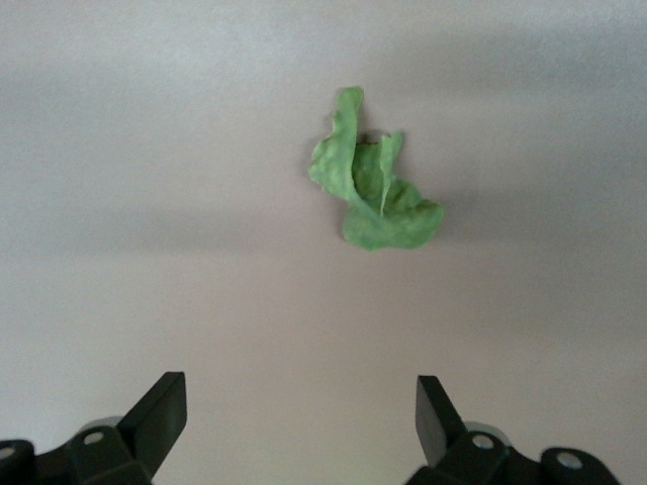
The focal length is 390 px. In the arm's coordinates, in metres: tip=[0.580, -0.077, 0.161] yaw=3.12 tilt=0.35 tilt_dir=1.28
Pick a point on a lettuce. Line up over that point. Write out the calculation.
Lettuce: pixel (387, 214)
Where the gripper would land: (332, 236)
Gap right in the picture ~ 0.040 m
Gap up in the picture ~ 0.031 m
Picture right, in the arm's axes = (cos(yaw), sin(yaw)) = (cos(3.12), sin(3.12)) = (-1.000, 0.022)
Picture up, in the arm's axes = (-sin(yaw), cos(yaw)) = (-0.022, -1.000)
Move = gap right * picture right + gap up * picture up = 0.040 * (-1.000, 0.022) + 0.031 * (-0.022, -1.000) = (-0.041, -0.030) m
Target = tip + move = (0.580, -0.077) + (-0.041, -0.030) = (0.539, -0.107) m
Length of the move = sqrt((-0.041)**2 + (-0.030)**2) = 0.051 m
Lined up to begin with (within 0.02 m)? 0.051 >= 0.02, so no
